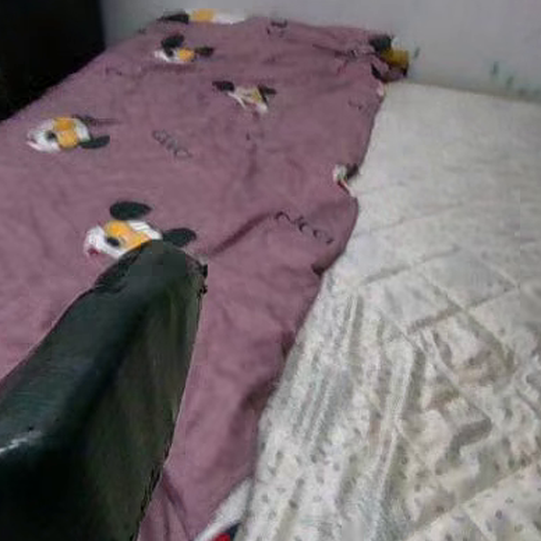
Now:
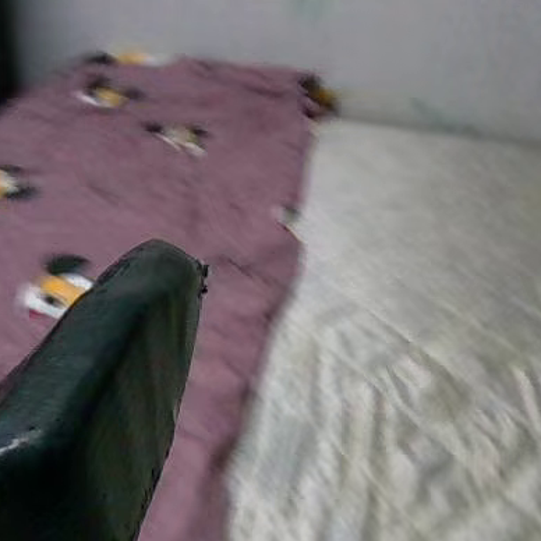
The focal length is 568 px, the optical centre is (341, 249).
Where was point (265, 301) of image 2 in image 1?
[314, 255]
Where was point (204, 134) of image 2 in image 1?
[271, 92]
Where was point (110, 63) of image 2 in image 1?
[186, 21]
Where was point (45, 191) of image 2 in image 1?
[116, 142]
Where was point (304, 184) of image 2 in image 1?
[366, 145]
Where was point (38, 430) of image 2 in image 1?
on the gripper
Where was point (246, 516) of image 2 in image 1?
[273, 455]
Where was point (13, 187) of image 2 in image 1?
[87, 137]
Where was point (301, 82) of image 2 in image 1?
[372, 42]
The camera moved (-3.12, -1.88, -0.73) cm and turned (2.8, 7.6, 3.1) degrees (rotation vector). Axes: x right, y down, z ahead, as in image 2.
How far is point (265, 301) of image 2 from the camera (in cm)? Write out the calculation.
Match in image 1: (314, 255)
Lens distortion: small
Without the rotation = (314, 255) rotated by (-2.8, -7.6, -3.1) degrees = (239, 287)
Parallax in x = 239 − 265 = -26 px
Pixels from centre = 239 − 341 = -102 px
Depth = (focal length × move right − pixels from centre × move ahead) / parallax = (568 × (-3.12) − (-102) × (-0.73)) / (-26) = (-1772.16 − 74.46) / (-26) = -1846.62 / (-26) = 71.0 cm
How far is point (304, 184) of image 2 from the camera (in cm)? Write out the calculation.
Match in image 1: (366, 145)
Lens distortion: small
Without the rotation = (366, 145) rotated by (-2.8, -7.6, -3.1) degrees = (286, 174)
Parallax in x = 286 − 304 = -18 px
Pixels from centre = 286 − 341 = -55 px
Depth = (focal length × move right − pixels from centre × move ahead) / parallax = (568 × (-3.12) − (-55) × (-0.73)) / (-18) = (-1772.16 − 40.15) / (-18) = -1812.31 / (-18) = 100.7 cm
